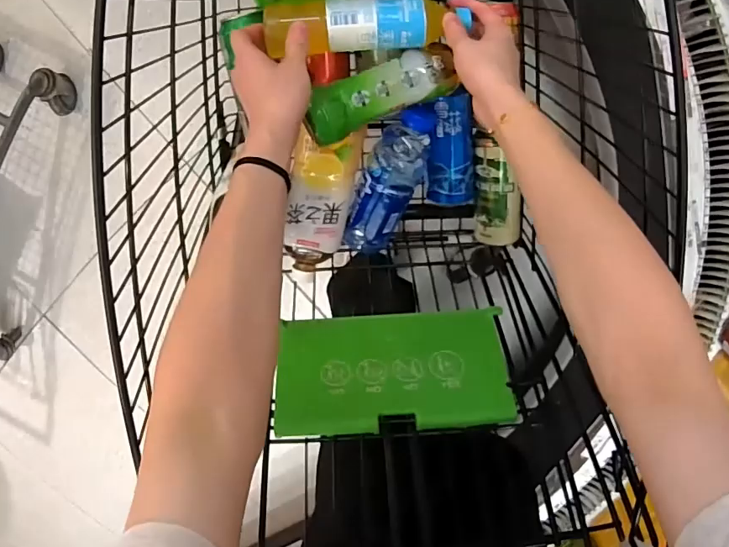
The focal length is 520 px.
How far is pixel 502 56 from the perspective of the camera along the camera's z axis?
0.448 m

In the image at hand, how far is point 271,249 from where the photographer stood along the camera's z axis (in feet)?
1.328

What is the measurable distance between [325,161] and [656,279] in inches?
16.08

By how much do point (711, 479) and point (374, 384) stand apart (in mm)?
370

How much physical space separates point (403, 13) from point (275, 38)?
13.1 centimetres

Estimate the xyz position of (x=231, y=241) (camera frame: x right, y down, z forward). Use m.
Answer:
(-0.098, -0.025, 0.377)

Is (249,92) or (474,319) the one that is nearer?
(249,92)

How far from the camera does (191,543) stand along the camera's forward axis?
23.9 centimetres

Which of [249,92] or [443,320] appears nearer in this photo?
[249,92]

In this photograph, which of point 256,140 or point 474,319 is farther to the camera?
point 474,319

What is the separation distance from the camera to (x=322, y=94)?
52.5 cm

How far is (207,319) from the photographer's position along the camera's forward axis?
0.341 metres

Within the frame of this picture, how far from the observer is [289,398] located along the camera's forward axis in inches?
21.00

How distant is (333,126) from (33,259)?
1.020m

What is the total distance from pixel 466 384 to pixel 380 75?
0.342 m

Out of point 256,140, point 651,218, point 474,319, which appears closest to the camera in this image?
point 256,140

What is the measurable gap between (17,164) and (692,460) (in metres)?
1.362

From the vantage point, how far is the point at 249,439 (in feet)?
1.091

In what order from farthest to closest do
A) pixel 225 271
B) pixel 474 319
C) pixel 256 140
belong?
pixel 474 319, pixel 256 140, pixel 225 271

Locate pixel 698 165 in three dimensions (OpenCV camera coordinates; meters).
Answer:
(0.504, -0.182, 0.660)

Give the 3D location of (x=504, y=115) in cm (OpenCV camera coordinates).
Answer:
(11.9, -13.8, 42.2)

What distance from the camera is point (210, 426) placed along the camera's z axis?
12.09 inches

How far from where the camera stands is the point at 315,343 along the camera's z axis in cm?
59.5
